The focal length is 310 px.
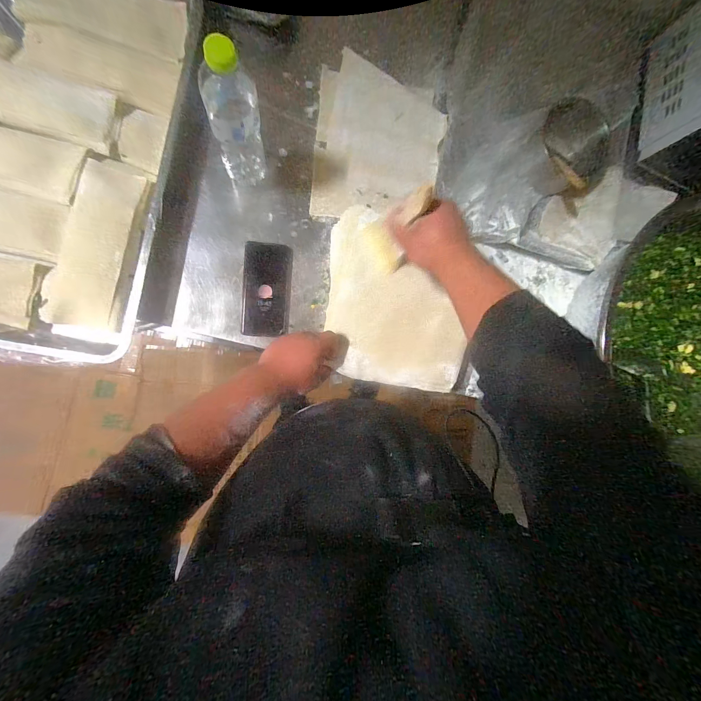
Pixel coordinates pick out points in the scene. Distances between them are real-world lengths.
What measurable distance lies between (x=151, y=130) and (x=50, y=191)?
0.172m

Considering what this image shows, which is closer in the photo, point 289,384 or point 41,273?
point 289,384

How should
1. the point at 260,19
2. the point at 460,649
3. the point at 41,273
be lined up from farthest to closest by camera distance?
the point at 260,19, the point at 41,273, the point at 460,649

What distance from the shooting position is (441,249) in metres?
0.393

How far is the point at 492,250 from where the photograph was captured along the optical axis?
64.4cm

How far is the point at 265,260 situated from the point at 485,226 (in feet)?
1.346

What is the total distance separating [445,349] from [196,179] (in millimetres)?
514

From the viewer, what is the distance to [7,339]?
447mm

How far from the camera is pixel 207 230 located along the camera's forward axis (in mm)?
525

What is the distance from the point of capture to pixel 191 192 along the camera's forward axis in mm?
517

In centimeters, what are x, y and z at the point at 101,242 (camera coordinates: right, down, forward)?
(-36.7, -16.1, 45.5)

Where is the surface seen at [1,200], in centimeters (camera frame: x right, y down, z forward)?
(-49.0, -21.2, 43.4)

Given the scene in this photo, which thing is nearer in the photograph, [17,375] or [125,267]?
[125,267]

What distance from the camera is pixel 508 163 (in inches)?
24.49

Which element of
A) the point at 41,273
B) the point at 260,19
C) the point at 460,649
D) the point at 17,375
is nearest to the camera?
the point at 460,649

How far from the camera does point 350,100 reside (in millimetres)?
548

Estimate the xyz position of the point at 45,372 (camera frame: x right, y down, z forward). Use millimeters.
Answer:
(-648, 44, 661)

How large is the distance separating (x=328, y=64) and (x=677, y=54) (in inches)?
27.49

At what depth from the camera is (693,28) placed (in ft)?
1.877

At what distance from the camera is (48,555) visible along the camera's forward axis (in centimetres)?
21.3

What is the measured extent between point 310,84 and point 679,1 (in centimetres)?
73.8

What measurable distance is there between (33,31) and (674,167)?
3.820ft

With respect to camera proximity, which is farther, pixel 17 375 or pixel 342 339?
pixel 17 375
